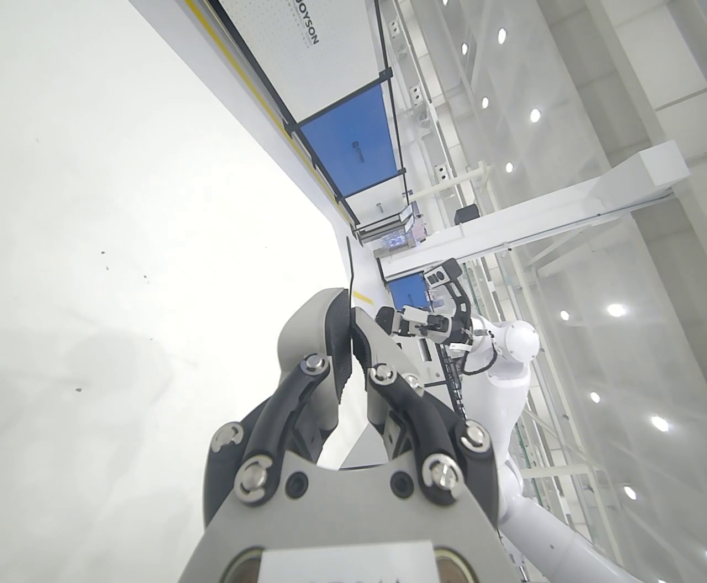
What's farther from the viewpoint: pixel (x=604, y=168) or pixel (x=471, y=396)?
pixel (x=604, y=168)
How far off is pixel (x=189, y=311) from whoever took this picture? No need to be exact.
approx. 227 millimetres
What's the z-distance of pixel (x=241, y=521) from the camera? No need to be exact.
approx. 54 millimetres
